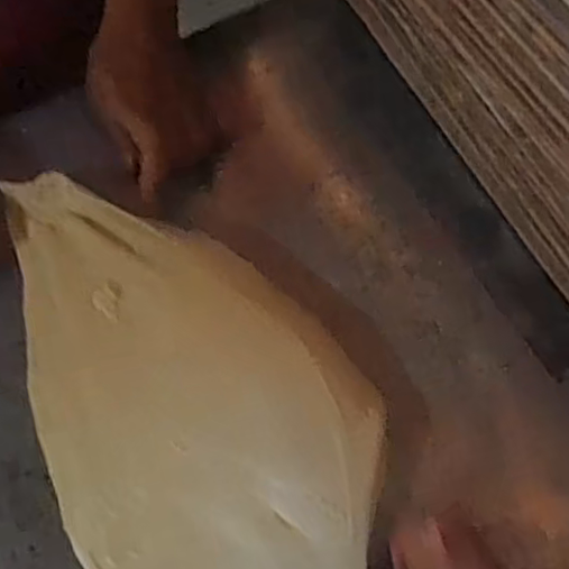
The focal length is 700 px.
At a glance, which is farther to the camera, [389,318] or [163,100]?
[163,100]

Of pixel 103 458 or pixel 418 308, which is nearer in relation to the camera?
pixel 103 458

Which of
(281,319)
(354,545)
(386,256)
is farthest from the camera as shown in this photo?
(386,256)

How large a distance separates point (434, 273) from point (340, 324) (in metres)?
0.09

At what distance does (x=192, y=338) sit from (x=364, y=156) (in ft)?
0.76

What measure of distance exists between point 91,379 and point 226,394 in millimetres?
92

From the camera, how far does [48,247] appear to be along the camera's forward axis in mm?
548

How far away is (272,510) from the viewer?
1.450 ft

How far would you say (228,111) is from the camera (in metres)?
0.61

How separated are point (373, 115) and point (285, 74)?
0.281 feet

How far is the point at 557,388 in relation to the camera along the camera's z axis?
508 mm

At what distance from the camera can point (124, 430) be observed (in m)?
0.46

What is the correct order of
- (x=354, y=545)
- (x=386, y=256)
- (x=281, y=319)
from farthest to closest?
(x=386, y=256), (x=281, y=319), (x=354, y=545)

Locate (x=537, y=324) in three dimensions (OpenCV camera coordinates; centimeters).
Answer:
(19.7, 3.2, 52.6)

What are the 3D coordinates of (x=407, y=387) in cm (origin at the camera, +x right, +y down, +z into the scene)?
(9.4, 7.8, 51.5)

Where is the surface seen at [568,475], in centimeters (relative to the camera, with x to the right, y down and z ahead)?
(20.6, 13.8, 48.1)

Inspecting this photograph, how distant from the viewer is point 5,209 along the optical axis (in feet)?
1.88

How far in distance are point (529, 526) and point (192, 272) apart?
0.30 m

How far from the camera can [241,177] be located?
1.933 ft

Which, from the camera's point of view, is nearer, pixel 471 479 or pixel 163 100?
pixel 471 479

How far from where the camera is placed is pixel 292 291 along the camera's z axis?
1.785 ft

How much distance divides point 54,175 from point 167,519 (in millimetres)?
290

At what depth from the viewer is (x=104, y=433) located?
0.46 metres
